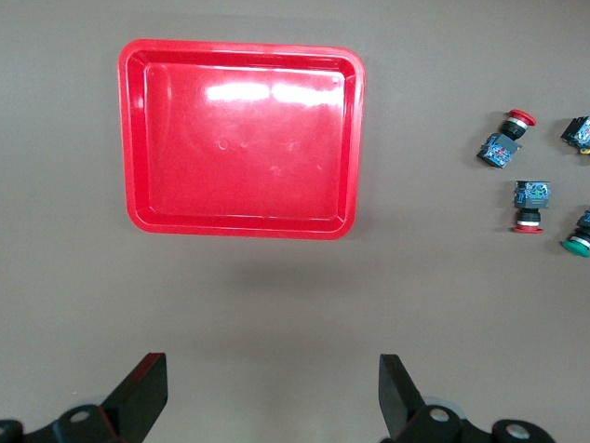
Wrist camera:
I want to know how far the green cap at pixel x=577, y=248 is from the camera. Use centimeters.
53.6
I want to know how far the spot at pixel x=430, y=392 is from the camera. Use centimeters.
61.9
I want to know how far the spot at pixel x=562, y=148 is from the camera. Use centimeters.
53.1
